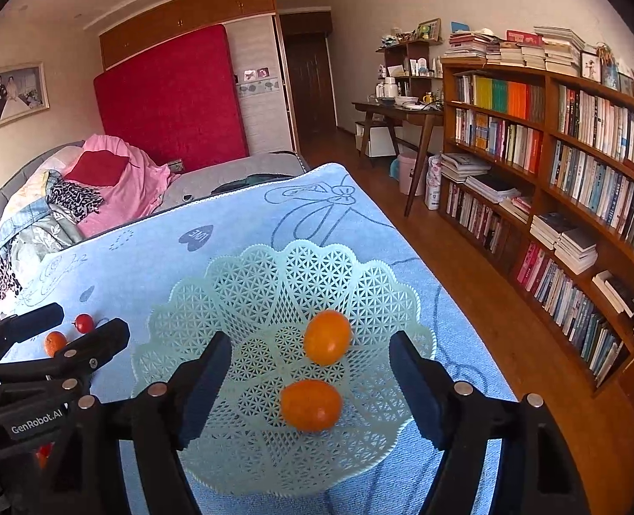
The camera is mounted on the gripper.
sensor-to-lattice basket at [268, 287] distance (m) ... 0.26
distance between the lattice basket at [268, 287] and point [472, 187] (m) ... 1.58
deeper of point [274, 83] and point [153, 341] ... point [274, 83]
